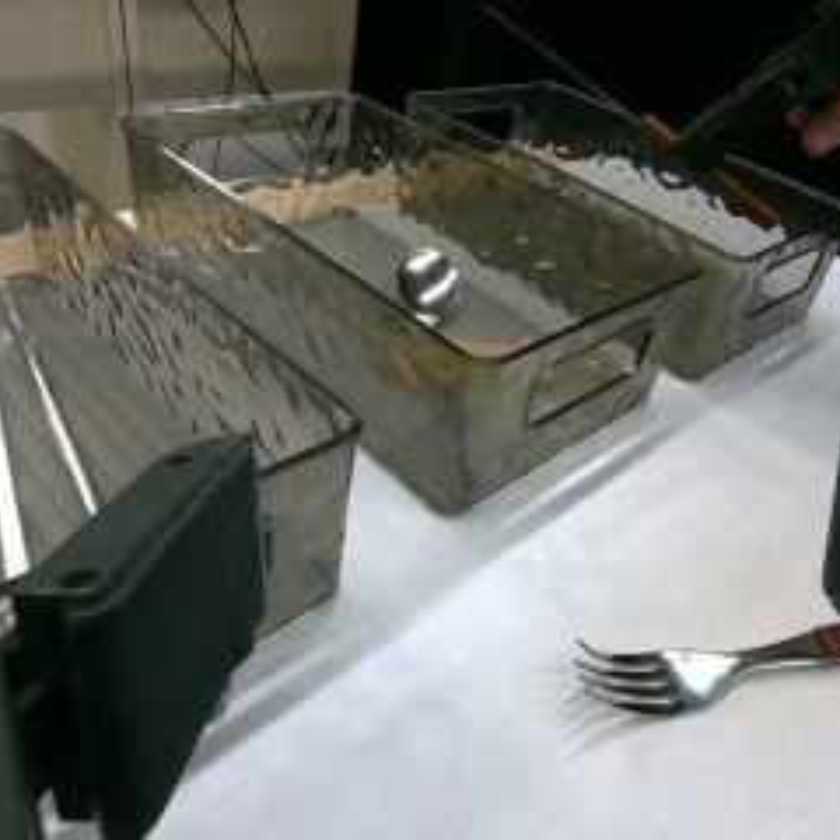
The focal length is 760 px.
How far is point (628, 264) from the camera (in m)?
0.377
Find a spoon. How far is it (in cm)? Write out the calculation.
Pixel: (428, 271)
Opposite edges: (404, 261), (454, 310)
Span in the image = sqrt((454 - 404)**2 + (310 - 261)**2) = 70 px
True span ~ 3.8 cm
Depth = focal length * true span / span in the image = 760 * 3.8 / 70 = 41.3 cm
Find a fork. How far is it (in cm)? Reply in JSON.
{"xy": [673, 680], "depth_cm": 26.1}
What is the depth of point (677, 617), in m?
0.284
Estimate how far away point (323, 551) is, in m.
0.240
